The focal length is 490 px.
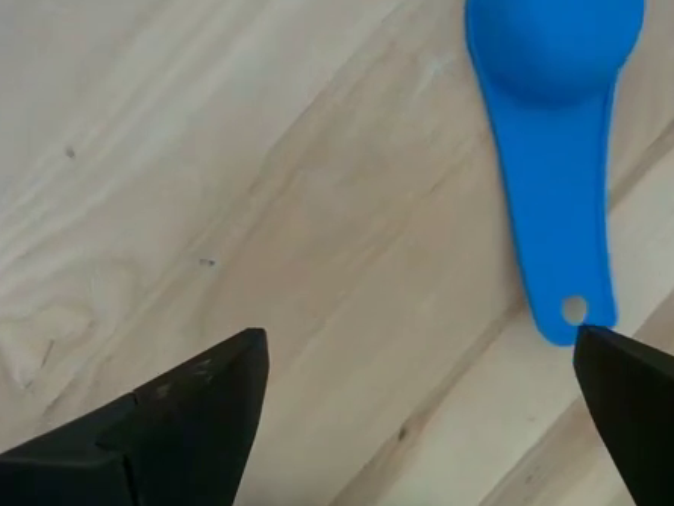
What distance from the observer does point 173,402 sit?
7.1cm

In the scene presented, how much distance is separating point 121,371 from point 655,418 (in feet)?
0.468

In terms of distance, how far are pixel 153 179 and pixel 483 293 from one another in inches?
4.29

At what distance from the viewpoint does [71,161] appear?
0.143 metres

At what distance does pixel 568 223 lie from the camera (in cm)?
15.6

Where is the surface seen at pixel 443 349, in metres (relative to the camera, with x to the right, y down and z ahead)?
(0.036, 0.033, 0.165)

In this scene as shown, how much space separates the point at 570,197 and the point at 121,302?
0.474ft

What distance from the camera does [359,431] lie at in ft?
0.549

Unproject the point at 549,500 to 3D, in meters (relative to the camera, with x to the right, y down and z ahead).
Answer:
(0.083, 0.097, 0.181)

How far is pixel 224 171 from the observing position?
14.7 centimetres

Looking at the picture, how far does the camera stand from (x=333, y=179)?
0.151 m

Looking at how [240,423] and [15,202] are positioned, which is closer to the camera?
[240,423]

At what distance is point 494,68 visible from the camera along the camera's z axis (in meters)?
0.143

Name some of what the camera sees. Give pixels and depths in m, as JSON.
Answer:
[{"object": "blue cup", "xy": [556, 131], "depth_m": 0.152}]

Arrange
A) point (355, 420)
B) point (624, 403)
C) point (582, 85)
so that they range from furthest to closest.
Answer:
point (355, 420), point (582, 85), point (624, 403)

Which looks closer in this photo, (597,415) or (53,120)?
(597,415)

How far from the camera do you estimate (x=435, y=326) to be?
0.535ft

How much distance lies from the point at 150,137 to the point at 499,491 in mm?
171
